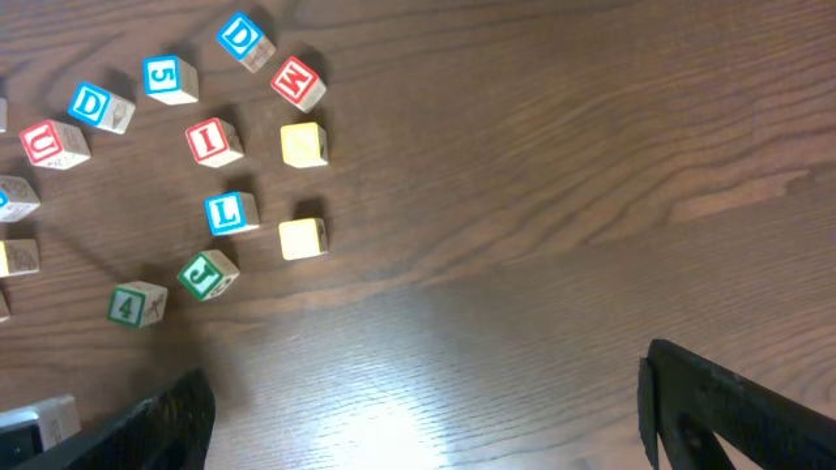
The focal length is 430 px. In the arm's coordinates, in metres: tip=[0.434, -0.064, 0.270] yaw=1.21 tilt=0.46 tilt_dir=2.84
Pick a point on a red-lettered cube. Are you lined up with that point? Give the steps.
Red-lettered cube: at (56, 149)
Where the gripper would land: (425, 283)
Offset right in the picture ≈ -0.311 m
Offset up in the picture ≈ 0.113 m
Picture right, in the arm's axes = (cos(yaw), sin(yaw)) = (cos(1.21), sin(1.21)) = (0.353, 0.936)
Picture up, in the arm's axes = (-sin(yaw), cos(yaw)) = (-0.936, 0.353)
Move = offset right × picture right + offset up × picture up = -0.311 × (0.353, 0.936) + 0.113 × (-0.936, 0.353) = (-0.216, -0.251) m
New position = tip + move = (0.434, -0.064) + (-0.216, -0.251) = (0.218, -0.315) m
Distance to move = √((-0.216)² + (-0.251)²) = 0.331 m
Lined up (within 0.02 m)? 0.331 ≥ 0.02, so no
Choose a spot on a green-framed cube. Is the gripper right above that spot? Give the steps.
Green-framed cube: at (207, 276)
Where the gripper would land: (425, 283)
Offset right in the picture ≈ -0.181 m
Offset up in the picture ≈ 0.007 m
Picture right, in the arm's axes = (cos(yaw), sin(yaw)) = (cos(1.21), sin(1.21)) = (0.353, 0.936)
Picture up, in the arm's axes = (-sin(yaw), cos(yaw)) = (-0.936, 0.353)
Move = offset right × picture right + offset up × picture up = -0.181 × (0.353, 0.936) + 0.007 × (-0.936, 0.353) = (-0.070, -0.167) m
New position = tip + move = (0.434, -0.064) + (-0.070, -0.167) = (0.364, -0.231) m
Distance to move = √((-0.070)² + (-0.167)²) = 0.181 m
Lined up (within 0.02 m)? 0.181 ≥ 0.02, so no
